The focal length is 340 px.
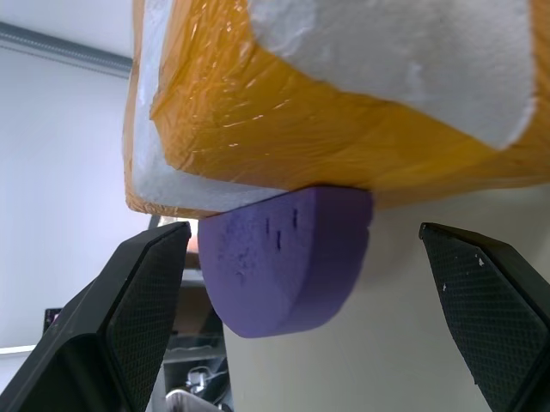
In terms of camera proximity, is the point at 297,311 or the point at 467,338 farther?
the point at 297,311

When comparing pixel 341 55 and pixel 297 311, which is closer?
pixel 341 55

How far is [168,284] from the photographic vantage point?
0.273ft

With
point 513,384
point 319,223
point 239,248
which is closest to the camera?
point 513,384

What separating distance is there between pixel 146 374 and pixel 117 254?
2.6 centimetres

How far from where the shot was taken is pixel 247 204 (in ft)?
0.42

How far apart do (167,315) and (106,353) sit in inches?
0.92

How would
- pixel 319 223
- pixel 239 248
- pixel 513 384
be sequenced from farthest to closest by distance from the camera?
pixel 239 248 → pixel 319 223 → pixel 513 384

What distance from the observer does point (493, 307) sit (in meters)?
0.07

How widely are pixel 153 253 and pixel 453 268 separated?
0.237 ft

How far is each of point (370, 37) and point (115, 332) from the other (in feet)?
0.24

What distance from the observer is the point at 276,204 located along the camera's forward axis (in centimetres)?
11.0

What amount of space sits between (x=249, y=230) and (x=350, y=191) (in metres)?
0.05

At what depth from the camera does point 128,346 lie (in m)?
0.06

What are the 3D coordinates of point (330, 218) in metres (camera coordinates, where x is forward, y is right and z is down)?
(0.092, 0.015, 0.003)

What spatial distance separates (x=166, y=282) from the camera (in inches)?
3.22

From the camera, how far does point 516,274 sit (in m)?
0.07

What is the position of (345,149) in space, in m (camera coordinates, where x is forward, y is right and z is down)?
(0.071, 0.015, -0.012)

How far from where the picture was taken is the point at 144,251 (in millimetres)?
75

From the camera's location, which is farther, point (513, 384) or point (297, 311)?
point (297, 311)

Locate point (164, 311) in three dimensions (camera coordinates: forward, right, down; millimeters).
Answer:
(80, -26, 25)

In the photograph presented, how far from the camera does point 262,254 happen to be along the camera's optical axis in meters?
0.12

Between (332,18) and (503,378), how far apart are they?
0.257ft
